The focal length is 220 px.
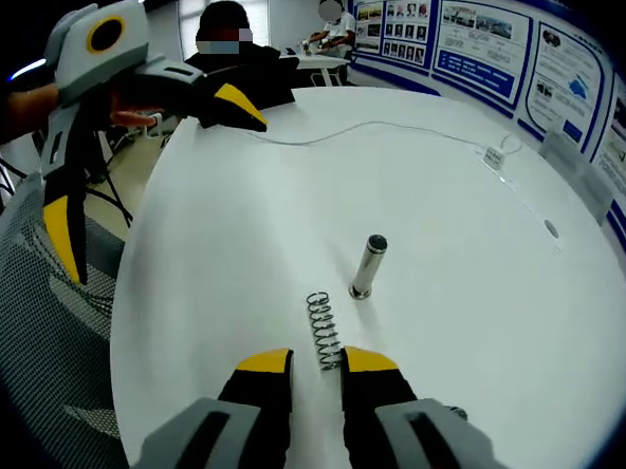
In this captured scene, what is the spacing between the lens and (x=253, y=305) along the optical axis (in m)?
0.152

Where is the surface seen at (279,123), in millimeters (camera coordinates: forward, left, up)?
(375, 62, 208)

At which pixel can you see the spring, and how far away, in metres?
(323, 327), 0.141 metres

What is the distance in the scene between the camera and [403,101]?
52.9 centimetres

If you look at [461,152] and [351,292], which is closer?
[351,292]

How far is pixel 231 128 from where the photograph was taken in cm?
37.1

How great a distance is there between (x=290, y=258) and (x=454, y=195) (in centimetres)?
21.6

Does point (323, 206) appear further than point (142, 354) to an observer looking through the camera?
Yes

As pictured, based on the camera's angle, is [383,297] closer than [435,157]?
Yes

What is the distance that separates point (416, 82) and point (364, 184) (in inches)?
122.30

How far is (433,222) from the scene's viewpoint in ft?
0.677

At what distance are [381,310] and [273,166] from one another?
21.1 cm

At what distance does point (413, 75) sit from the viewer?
220.0 centimetres

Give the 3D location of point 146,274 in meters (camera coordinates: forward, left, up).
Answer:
(0.165, 0.158, -0.035)

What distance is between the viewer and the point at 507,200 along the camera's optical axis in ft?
0.798

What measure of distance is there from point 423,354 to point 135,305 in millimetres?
237

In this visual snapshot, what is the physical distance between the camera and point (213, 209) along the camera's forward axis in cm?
21.9

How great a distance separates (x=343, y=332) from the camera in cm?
13.9
